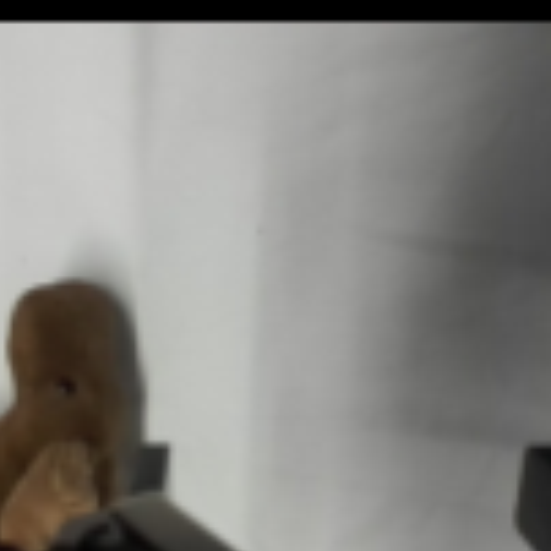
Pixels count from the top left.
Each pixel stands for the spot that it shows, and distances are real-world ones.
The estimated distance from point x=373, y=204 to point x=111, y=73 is 12.1 cm.
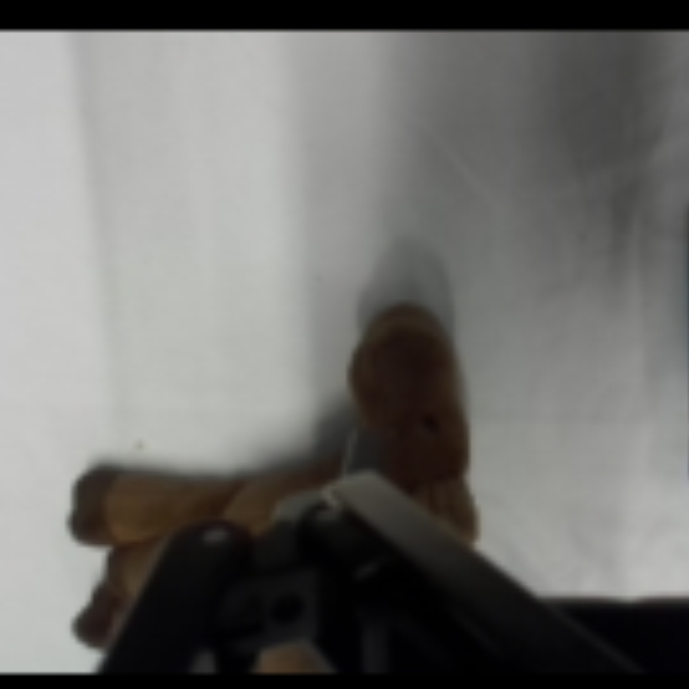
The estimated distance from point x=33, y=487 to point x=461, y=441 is 20.4 cm.
